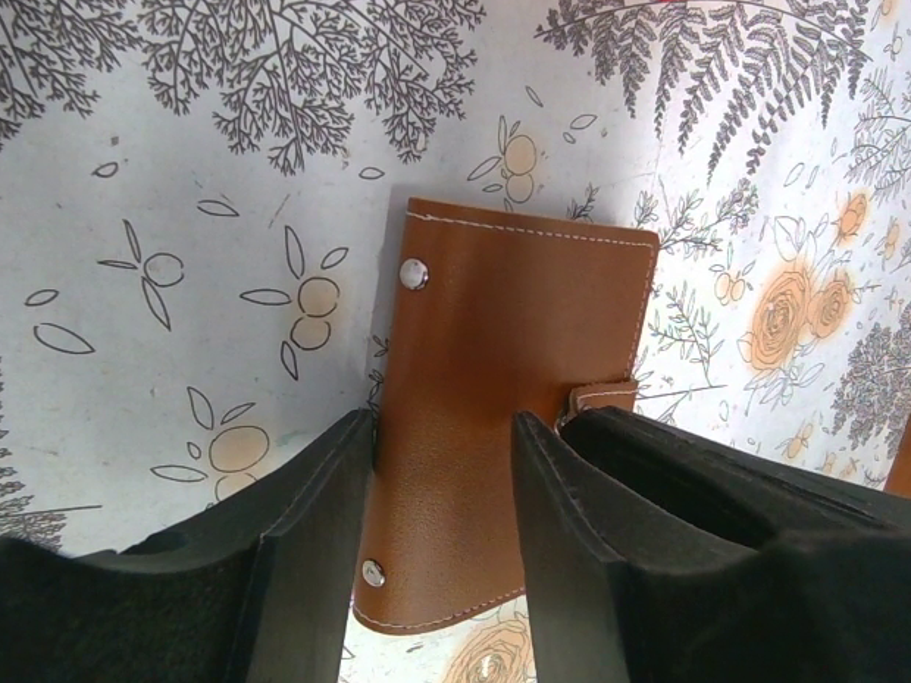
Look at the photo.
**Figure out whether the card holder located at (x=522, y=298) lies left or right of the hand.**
right

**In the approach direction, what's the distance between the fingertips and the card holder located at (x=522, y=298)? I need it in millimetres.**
21 mm

